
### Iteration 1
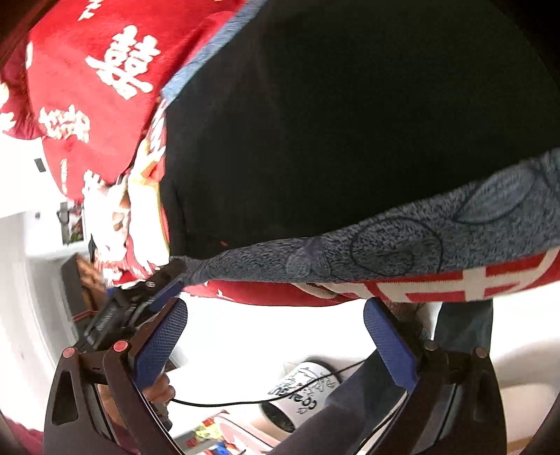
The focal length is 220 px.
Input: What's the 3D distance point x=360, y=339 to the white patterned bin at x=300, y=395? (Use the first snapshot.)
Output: 0.31 meters
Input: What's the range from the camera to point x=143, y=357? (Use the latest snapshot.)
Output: 0.06 meters

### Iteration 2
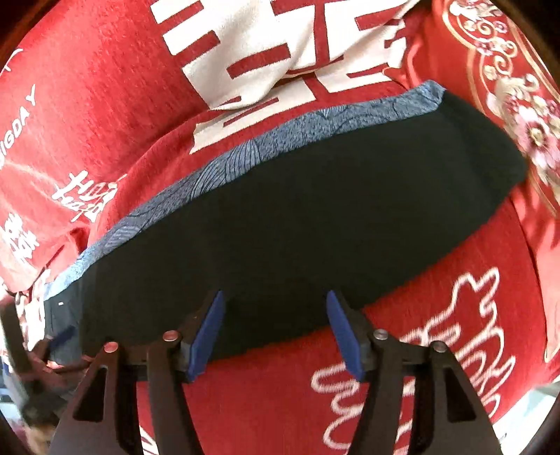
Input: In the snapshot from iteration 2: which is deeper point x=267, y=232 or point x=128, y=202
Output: Point x=128, y=202
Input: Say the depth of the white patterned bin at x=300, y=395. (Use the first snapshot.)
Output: 0.65 meters
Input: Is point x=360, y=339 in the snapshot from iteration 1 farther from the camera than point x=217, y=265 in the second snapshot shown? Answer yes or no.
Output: Yes
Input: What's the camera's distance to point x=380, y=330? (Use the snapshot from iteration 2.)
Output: 0.08 meters
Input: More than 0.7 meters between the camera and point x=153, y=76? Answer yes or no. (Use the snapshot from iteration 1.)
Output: No
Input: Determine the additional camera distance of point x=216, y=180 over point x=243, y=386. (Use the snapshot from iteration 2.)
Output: 0.05 meters
